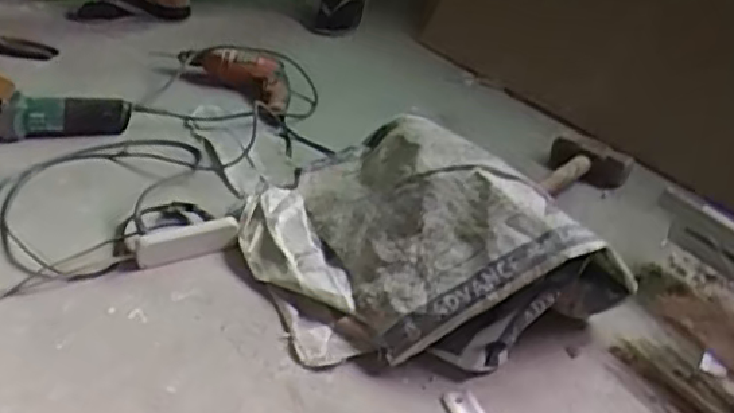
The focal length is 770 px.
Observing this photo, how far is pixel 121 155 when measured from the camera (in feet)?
4.321

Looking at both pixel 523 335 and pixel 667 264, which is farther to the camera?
pixel 667 264

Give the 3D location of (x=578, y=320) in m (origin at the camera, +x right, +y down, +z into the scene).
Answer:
(0.284, 0.154, 1.040)

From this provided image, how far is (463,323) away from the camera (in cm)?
95.8

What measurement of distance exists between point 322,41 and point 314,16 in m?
0.303

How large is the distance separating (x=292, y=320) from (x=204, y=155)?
0.449 metres

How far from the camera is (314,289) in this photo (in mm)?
1045

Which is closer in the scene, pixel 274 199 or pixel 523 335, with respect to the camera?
pixel 523 335

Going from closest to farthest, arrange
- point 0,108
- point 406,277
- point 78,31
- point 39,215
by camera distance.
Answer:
1. point 406,277
2. point 39,215
3. point 0,108
4. point 78,31

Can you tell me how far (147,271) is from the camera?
1.066 m

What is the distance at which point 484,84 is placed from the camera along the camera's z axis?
1.846 metres

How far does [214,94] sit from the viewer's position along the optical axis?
1597 millimetres

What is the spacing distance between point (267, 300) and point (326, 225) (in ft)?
0.556

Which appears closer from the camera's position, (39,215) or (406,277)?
(406,277)

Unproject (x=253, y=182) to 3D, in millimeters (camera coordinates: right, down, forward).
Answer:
(-191, -41, 1307)

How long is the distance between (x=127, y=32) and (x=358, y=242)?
93.3cm

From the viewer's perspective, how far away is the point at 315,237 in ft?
3.734

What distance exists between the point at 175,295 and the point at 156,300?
1.00 inches

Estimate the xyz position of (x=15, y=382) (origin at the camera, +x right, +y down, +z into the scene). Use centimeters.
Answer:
(-40.2, 20.2, 88.6)

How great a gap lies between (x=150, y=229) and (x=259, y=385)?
0.342 meters

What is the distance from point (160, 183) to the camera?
1.259 m

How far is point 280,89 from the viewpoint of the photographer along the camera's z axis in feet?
5.100

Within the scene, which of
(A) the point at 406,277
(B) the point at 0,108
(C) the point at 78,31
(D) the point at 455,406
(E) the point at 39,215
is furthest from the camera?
(C) the point at 78,31
